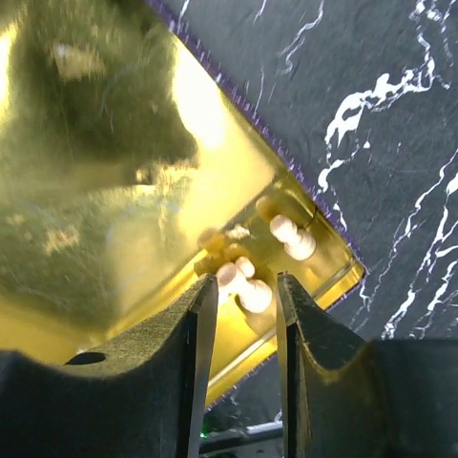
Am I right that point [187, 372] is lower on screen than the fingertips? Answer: Yes
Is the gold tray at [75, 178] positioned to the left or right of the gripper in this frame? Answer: Left
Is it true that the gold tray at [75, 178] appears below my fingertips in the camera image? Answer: No
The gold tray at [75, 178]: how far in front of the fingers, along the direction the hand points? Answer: 0.040 m
